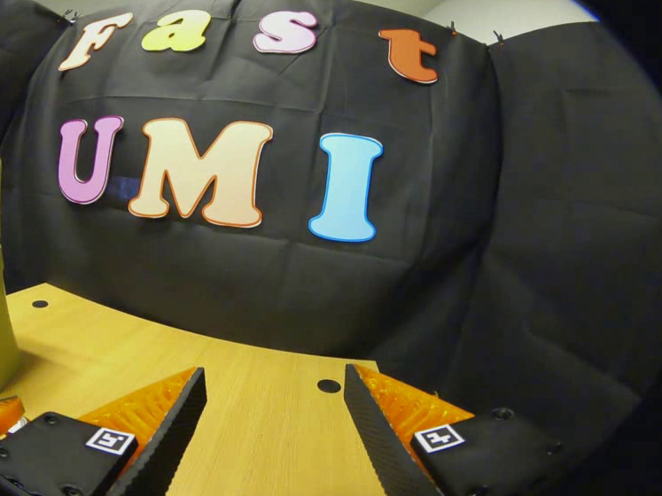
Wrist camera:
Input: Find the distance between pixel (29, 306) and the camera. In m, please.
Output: Roughly 0.491 m
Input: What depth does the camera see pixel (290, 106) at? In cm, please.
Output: Roughly 68.3 cm
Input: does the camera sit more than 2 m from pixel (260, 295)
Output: Nope
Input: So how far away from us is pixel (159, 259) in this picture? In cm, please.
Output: Roughly 68.9 cm
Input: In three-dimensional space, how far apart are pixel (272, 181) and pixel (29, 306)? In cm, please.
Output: Roughly 85.3 cm
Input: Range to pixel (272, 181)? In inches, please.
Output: Roughly 27.3 in
